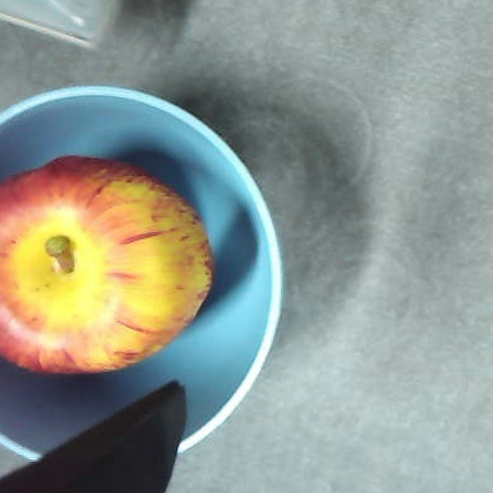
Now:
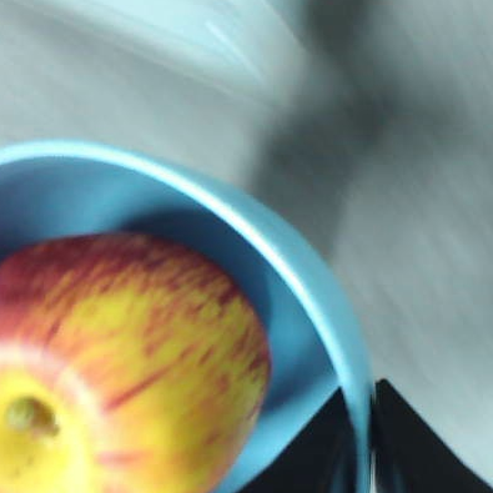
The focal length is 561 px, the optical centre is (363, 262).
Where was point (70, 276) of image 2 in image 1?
moved
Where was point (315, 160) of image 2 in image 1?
hidden
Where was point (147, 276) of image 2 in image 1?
moved
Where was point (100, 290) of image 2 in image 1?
moved
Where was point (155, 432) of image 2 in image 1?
moved
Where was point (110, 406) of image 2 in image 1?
moved
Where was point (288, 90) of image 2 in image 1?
[89, 36]
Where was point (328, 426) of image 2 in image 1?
on the gripper
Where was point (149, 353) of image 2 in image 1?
moved
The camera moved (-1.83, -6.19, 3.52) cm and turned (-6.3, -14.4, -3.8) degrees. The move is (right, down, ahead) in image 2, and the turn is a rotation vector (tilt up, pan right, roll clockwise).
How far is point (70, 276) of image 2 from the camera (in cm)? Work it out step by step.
Match in image 1: it moved, so can't triangulate
Depth by eye ≈ 11.4 cm
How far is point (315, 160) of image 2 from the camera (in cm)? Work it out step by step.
Match in image 1: hidden, so can't triangulate
Depth by eye ≈ 20.6 cm
